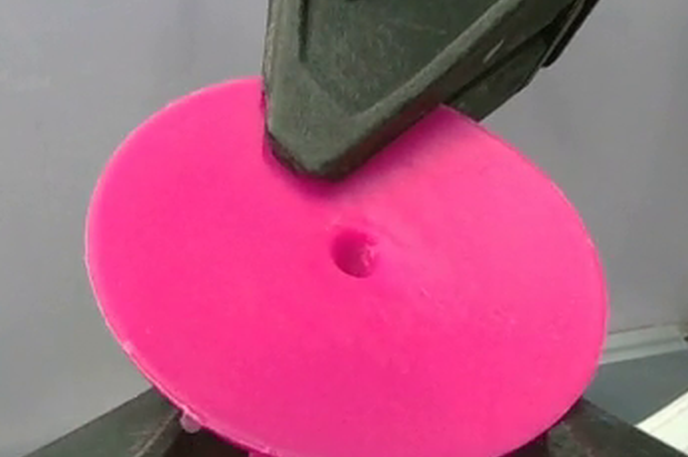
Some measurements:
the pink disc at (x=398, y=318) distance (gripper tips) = 4.4 centimetres.
